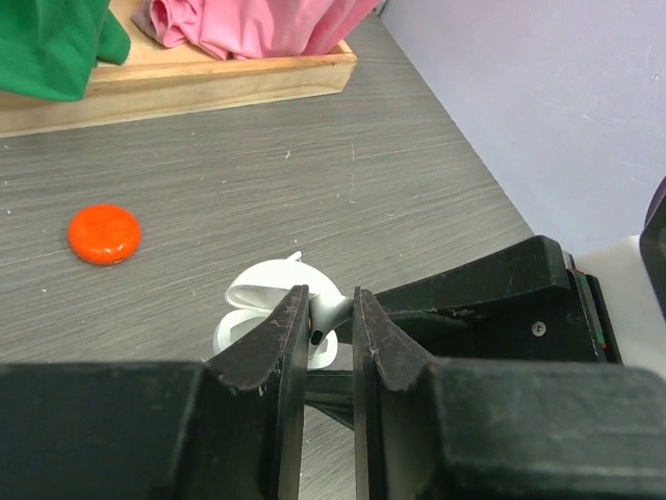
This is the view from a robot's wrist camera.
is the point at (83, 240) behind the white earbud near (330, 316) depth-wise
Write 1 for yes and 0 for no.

1

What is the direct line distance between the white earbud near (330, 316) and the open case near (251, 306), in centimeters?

3.4 cm

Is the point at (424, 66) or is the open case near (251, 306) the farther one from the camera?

the point at (424, 66)

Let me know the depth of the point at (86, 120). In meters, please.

0.359 m

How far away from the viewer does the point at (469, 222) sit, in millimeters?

541 mm

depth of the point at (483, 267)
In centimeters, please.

16.2 cm

